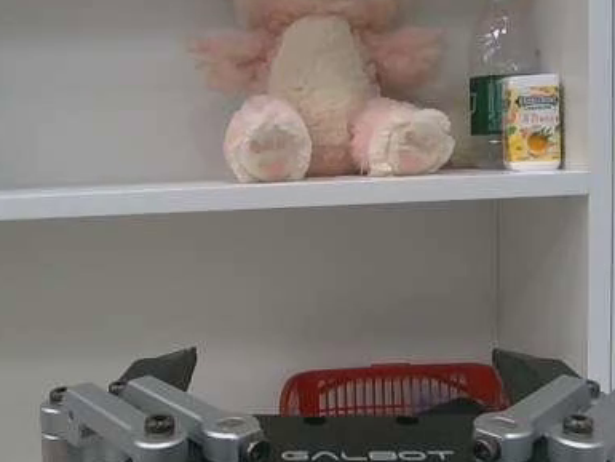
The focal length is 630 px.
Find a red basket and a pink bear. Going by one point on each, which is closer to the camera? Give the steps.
Red basket: pixel (390, 389), depth ≈ 73.0 cm
Pink bear: pixel (320, 53), depth ≈ 58.1 cm
Depths: 58.1 < 73.0
Answer: pink bear
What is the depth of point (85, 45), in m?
0.693
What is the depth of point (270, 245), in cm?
72.1
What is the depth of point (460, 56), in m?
0.700
